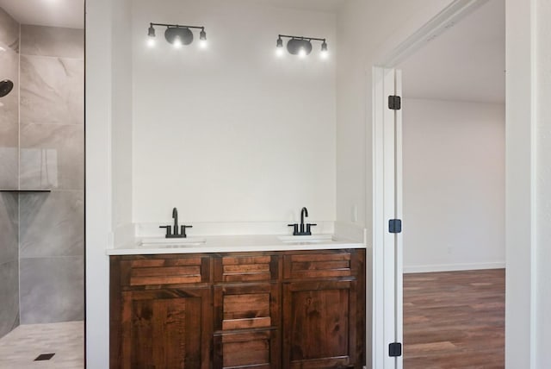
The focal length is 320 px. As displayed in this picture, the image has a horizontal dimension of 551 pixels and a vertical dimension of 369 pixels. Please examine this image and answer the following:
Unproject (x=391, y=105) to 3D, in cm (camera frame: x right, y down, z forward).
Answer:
(80, -55, 219)

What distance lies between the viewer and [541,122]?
104 cm

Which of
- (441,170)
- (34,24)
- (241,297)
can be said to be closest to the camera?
(241,297)

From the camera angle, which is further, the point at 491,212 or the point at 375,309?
the point at 491,212

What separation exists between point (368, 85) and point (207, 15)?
1.53 metres

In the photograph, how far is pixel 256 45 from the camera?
2805mm

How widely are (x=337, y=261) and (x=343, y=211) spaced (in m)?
0.56

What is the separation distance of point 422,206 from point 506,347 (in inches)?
167

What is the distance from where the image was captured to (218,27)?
2.75m

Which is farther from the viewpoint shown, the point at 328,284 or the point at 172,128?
the point at 172,128

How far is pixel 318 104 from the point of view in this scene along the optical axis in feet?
9.48

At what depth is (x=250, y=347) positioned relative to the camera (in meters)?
2.12

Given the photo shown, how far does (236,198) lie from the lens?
108 inches

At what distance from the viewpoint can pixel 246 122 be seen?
9.11ft

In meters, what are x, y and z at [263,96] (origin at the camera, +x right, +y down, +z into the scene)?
(-0.11, -0.78, 2.81)

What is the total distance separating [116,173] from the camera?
216 centimetres

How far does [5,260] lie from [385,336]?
115 inches

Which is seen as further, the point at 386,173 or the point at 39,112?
the point at 39,112

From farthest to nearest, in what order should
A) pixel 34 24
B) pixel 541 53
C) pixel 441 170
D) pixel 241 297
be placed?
1. pixel 441 170
2. pixel 34 24
3. pixel 241 297
4. pixel 541 53

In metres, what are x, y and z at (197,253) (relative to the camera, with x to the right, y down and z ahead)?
(-0.51, 0.46, 2.08)

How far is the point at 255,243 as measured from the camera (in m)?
2.29

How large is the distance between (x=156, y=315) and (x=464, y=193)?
16.8 feet

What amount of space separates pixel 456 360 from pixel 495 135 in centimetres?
430
